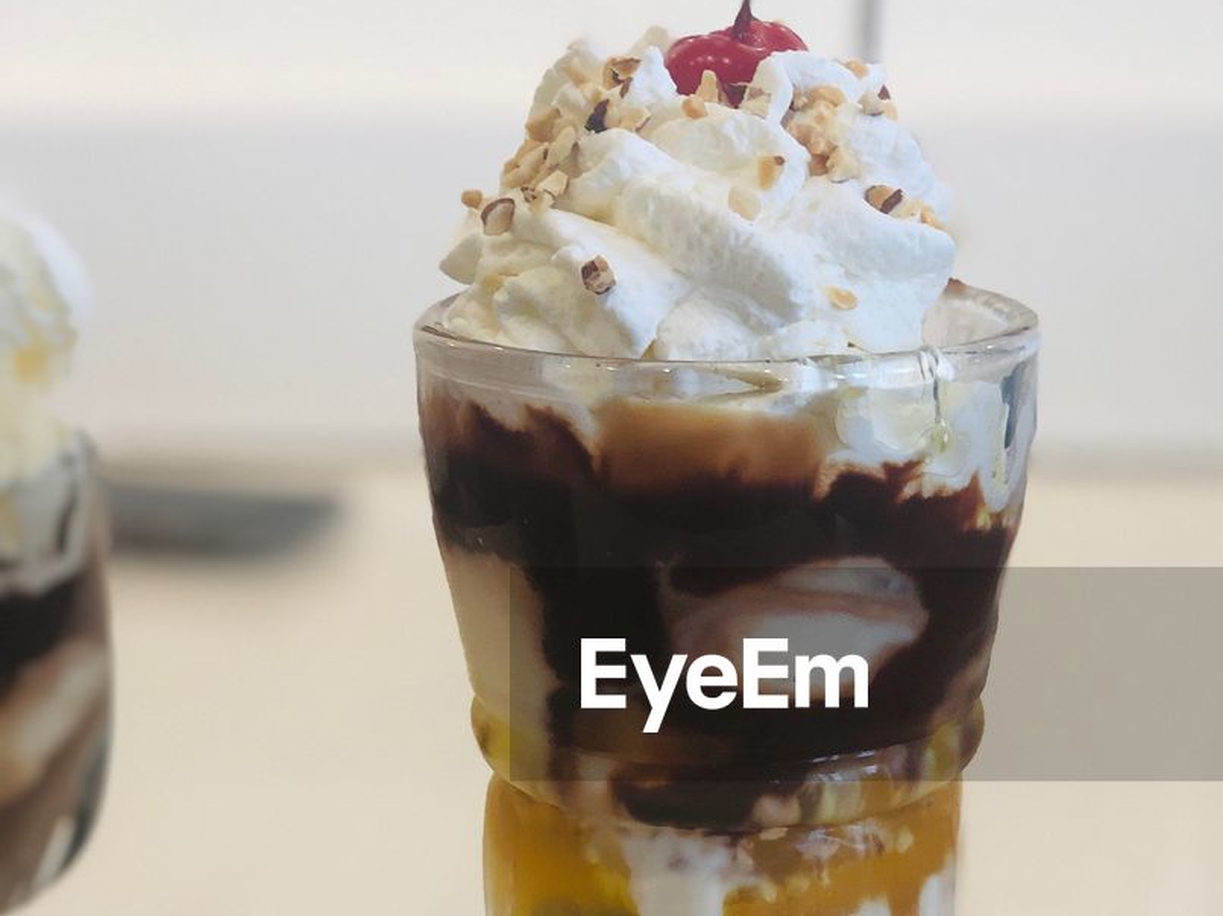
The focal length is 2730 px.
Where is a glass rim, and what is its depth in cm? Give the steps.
Position in the image: (962, 349)
Endpoints: (421, 361), (1038, 338)
Span in pixels = sqrt((1038 - 421)^2 + (361 - 338)^2) = 617 px
Physical span ≈ 8.8 cm
Distance = focal length * physical span / span in pixels = 2730 * 8.8 / 617 = 38.9 cm
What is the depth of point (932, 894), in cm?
41.7
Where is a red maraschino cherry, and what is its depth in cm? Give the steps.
Position in the image: (729, 53)
Endpoints: (668, 72), (792, 29)
Span in pixels = sqrt((792 - 668)^2 + (72 - 29)^2) = 131 px
Physical span ≈ 2.0 cm
Distance = focal length * physical span / span in pixels = 2730 * 2.0 / 131 = 41.7 cm
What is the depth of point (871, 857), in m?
0.405
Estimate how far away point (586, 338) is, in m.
0.381
